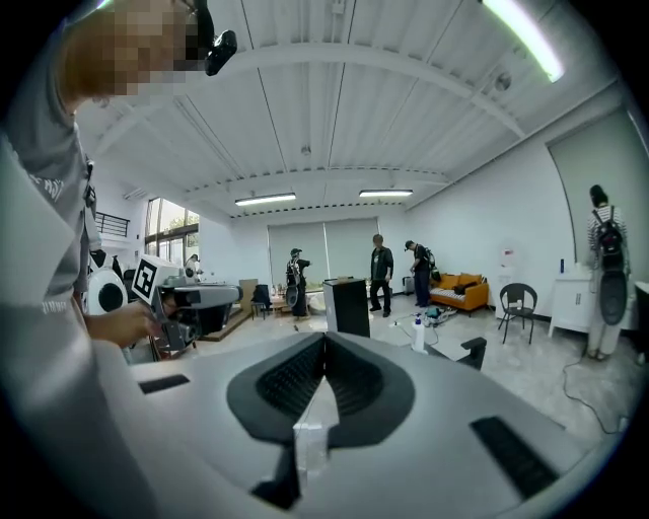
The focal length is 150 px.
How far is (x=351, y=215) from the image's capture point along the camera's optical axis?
4.456m

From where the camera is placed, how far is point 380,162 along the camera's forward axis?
2281mm

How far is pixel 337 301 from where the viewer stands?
4.496 feet

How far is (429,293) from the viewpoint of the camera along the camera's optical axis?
3047 millimetres

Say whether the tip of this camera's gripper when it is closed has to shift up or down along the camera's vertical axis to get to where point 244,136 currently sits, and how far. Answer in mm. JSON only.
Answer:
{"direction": "up", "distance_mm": 1534}

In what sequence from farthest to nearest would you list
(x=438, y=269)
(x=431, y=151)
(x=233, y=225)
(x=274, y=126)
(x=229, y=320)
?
(x=233, y=225) > (x=438, y=269) > (x=229, y=320) > (x=431, y=151) > (x=274, y=126)

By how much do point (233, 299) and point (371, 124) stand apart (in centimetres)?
221.3

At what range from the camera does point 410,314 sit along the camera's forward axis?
2.762m

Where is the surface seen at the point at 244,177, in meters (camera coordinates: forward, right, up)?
(2.325, -1.400, 1.424)

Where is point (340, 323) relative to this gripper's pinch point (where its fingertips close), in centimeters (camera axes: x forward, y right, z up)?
(125.9, 14.8, -55.0)

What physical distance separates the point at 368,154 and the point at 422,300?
3133mm

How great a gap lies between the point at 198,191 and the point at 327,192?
268.0 cm

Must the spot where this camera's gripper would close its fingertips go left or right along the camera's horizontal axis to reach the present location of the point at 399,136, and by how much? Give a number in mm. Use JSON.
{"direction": "right", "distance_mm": 1014}

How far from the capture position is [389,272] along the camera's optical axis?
2939 mm

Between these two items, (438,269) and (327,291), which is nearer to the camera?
(327,291)

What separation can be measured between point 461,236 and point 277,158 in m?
3.818

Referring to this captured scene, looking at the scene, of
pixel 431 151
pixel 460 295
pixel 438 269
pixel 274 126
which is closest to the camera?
pixel 274 126

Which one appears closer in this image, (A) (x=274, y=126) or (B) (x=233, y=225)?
(A) (x=274, y=126)

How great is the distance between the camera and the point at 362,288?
1.444 metres

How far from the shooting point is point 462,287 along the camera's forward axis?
2.215m

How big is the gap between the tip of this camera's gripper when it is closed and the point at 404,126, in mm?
2410

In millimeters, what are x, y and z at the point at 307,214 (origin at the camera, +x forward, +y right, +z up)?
(4402, -510, 1323)

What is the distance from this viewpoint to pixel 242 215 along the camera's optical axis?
13.708 ft

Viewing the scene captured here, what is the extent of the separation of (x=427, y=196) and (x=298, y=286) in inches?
150.63

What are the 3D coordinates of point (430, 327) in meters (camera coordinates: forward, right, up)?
(2.084, 1.708, -1.115)

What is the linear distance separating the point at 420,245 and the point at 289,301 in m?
3.043

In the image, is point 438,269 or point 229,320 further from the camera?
point 438,269
